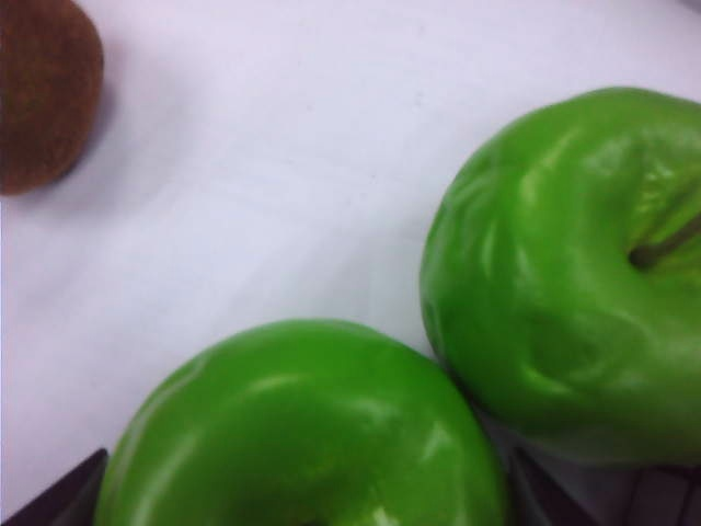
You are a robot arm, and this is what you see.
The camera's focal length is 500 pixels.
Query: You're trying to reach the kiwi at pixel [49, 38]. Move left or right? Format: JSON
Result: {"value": "left"}
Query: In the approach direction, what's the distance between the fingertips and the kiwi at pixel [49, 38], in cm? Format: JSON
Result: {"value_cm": 9.0}
